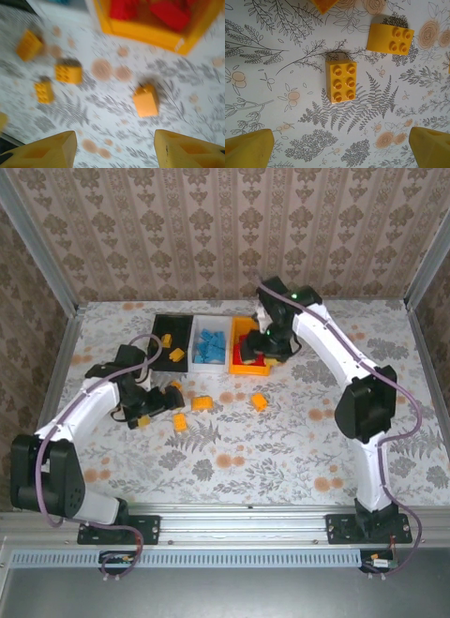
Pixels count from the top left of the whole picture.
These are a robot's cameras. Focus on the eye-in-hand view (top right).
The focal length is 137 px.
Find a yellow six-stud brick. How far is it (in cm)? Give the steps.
Pixel: (341, 81)
Opposite edges: (326, 82), (356, 80)
Apparent size = sqrt((356 - 326)^2 + (82 - 80)^2) = 30 px
Physical size ≈ 3.5 cm
Distance = focal length * physical size / apparent size = 137 * 3.5 / 30 = 16.0 cm
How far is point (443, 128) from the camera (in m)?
0.324
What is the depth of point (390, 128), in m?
0.251
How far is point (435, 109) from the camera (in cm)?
28.3
